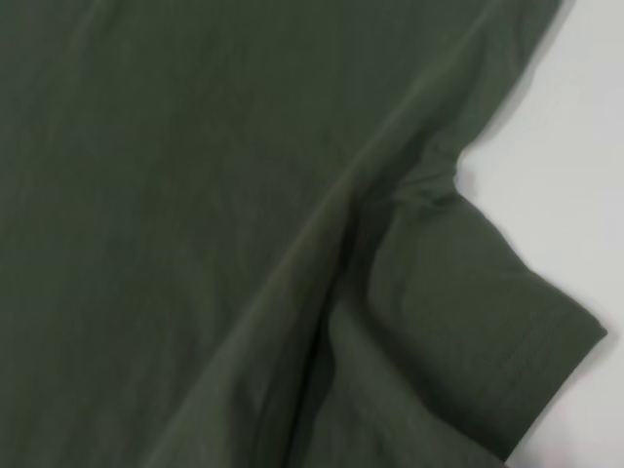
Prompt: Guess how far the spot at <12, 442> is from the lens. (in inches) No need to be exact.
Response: 10

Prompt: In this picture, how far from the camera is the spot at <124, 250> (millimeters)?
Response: 277

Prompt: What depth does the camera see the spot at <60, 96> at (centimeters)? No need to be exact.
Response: 33

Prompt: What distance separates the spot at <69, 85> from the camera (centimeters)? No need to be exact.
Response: 34

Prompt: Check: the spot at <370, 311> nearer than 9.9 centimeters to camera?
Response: No

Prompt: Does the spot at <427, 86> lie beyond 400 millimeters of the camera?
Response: No

